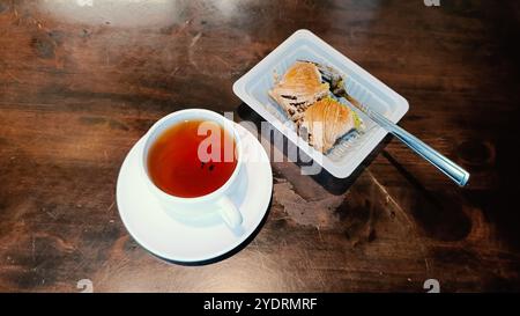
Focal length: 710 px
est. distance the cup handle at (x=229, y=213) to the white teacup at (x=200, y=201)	0.028 metres
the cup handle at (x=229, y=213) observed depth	0.623 metres
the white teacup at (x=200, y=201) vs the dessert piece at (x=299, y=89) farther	the dessert piece
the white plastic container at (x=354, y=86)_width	0.105 metres
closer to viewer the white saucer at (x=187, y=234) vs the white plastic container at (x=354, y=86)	the white saucer
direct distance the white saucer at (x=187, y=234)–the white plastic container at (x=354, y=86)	0.243 metres
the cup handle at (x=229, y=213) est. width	0.016 metres
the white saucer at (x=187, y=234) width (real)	0.139 metres
